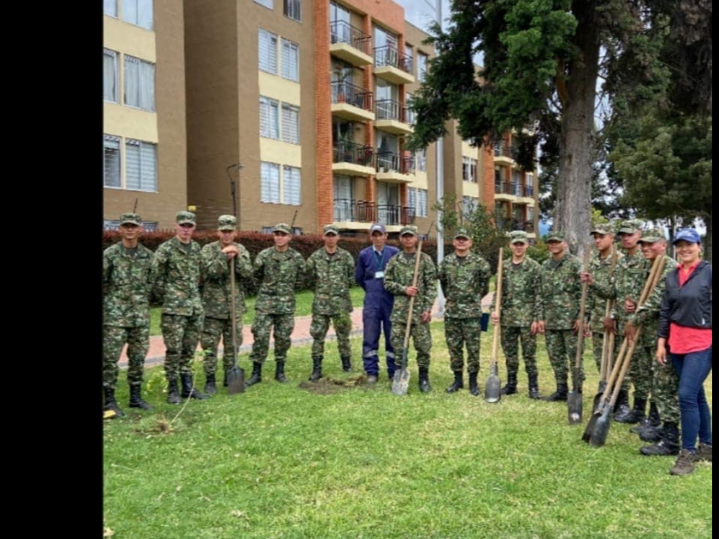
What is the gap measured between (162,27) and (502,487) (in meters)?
20.2

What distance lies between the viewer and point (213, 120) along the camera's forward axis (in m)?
24.4

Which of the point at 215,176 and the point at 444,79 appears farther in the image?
the point at 215,176

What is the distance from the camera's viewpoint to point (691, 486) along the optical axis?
4.90m

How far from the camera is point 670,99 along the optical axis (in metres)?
15.1

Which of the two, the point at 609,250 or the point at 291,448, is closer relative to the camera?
the point at 291,448

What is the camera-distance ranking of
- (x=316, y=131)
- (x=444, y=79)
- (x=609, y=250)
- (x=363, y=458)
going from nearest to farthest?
1. (x=363, y=458)
2. (x=609, y=250)
3. (x=444, y=79)
4. (x=316, y=131)

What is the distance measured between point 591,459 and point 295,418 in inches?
128

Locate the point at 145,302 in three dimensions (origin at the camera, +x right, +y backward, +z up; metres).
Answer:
(-2.51, -7.72, -0.39)

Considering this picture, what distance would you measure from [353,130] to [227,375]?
23.3 metres

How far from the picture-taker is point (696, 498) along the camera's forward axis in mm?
4641

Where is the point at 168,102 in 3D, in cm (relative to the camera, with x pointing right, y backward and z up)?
(-628, -2159, 551)

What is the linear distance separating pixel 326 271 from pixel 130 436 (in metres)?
3.82

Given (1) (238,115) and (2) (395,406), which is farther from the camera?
(1) (238,115)

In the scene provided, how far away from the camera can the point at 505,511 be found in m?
4.60

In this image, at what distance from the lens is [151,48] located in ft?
68.5

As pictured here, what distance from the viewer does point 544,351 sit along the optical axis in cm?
1236

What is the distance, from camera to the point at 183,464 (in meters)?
5.84

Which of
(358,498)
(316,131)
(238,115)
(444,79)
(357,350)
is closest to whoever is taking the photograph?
(358,498)

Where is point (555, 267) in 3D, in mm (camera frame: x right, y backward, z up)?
(2589, -8157, 29)

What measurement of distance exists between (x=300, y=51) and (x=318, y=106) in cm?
239

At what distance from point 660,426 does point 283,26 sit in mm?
23844

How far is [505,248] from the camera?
16839 mm
